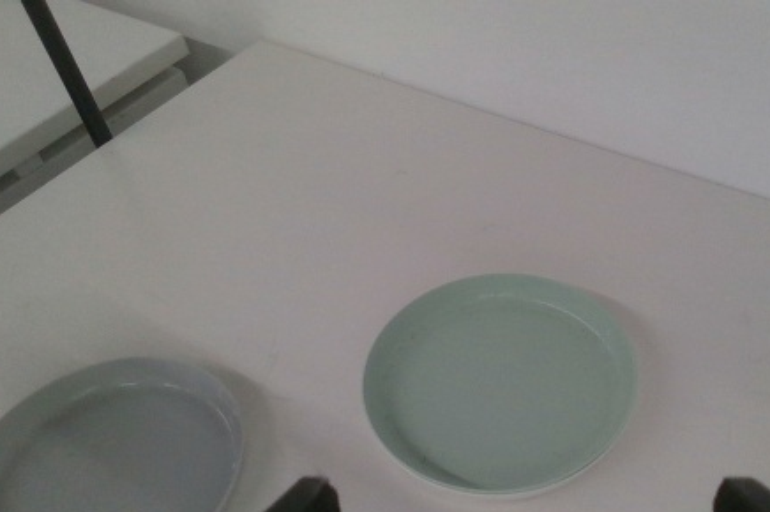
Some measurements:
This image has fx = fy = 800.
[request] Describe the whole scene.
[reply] A white table stands against a plain white wall, with a pale green dish and a partly cut-off grey-blue dish on it. Dark gripper tips show at the bottom edge. A dark pole and another white surface are at the upper left.
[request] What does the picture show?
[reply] Two shallow round dishes, one pale green and one grey-blue, sit on a white table in front of a gripper.
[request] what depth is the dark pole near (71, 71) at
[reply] Approximately 74.9 cm.
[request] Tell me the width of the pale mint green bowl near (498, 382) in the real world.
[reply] Approximately 18.3 cm.
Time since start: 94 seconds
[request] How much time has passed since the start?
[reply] 94 seconds
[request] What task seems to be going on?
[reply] The gripper may be about to handle the dishes, but no clear task is visible yet.
